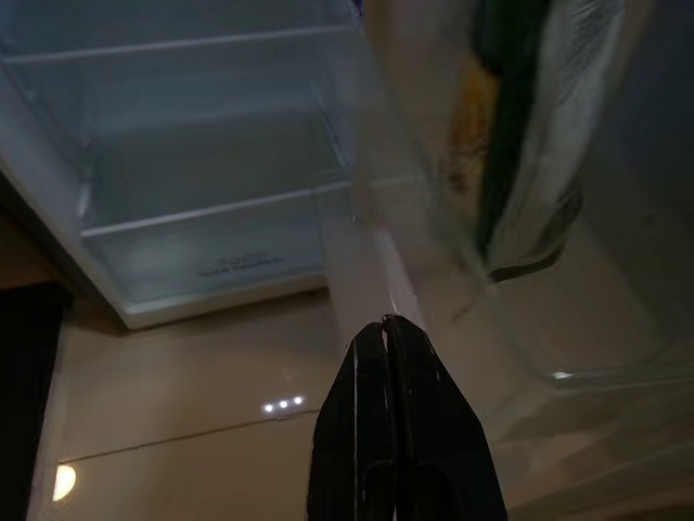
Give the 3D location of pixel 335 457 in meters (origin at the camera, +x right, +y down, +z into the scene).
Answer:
(-0.002, 0.032, 0.067)

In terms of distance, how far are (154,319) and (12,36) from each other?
495 millimetres

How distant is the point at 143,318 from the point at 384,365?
84.4cm

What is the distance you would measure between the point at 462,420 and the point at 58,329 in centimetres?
100.4

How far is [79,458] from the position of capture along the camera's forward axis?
2.517 ft

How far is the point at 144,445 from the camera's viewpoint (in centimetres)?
77.9

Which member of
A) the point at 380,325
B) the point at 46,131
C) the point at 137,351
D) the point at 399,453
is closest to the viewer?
the point at 399,453

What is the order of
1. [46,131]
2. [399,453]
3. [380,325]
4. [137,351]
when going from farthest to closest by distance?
[137,351], [46,131], [380,325], [399,453]

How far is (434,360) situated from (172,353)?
2.883ft

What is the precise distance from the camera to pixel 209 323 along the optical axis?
89.5 cm

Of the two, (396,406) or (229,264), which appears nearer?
(396,406)

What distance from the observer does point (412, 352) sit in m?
0.087

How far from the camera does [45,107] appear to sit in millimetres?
624

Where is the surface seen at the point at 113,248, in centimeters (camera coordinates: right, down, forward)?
(-37.8, -0.7, 69.4)

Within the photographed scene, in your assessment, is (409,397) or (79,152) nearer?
(409,397)

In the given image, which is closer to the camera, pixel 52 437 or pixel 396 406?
pixel 396 406

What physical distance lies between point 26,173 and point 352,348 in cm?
63.3

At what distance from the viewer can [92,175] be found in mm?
731

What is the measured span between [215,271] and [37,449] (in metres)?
0.437

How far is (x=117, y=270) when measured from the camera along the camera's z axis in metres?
0.736

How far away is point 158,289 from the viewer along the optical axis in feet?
2.621

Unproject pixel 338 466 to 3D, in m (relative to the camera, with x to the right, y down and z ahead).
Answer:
(-0.002, 0.032, 0.066)

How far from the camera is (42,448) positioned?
0.765 meters
